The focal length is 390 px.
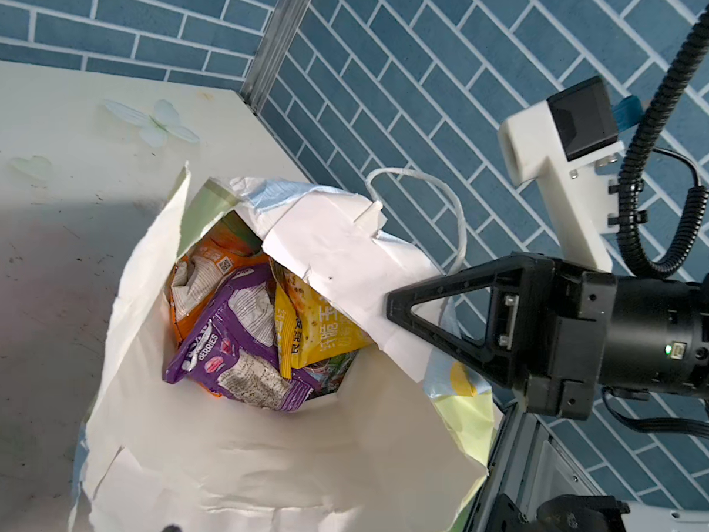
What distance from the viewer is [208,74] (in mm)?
703

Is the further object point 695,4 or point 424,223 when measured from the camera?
point 424,223

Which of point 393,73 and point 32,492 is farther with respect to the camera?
point 393,73

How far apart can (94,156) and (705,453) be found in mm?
879

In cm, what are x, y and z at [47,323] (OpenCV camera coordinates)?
(-24.4, 4.4, 31.3)

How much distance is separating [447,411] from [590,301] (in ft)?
0.313

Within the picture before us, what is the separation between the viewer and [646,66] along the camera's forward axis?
50.3 cm

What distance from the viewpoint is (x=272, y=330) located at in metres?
0.290

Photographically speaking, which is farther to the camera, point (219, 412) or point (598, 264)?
point (219, 412)

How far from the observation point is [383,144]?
0.697 meters

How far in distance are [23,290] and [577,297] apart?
0.393m

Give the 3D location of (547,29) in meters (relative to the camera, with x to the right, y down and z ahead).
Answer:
(0.253, -0.287, 0.546)

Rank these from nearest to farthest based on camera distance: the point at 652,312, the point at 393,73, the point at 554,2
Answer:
the point at 652,312 < the point at 554,2 < the point at 393,73

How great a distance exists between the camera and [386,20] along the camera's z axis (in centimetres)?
64.8

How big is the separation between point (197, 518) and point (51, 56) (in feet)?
1.874

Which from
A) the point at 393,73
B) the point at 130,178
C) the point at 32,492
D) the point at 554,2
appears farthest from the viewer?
the point at 393,73

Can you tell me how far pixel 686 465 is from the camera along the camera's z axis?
56.1cm

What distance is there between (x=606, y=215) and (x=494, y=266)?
5.8cm

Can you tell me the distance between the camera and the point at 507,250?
2.064 ft

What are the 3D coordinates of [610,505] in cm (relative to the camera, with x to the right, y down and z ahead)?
(23.3, 20.4, 34.0)

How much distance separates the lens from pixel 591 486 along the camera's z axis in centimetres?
63.2

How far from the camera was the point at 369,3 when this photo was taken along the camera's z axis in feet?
2.154

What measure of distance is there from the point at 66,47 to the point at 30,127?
0.158 meters
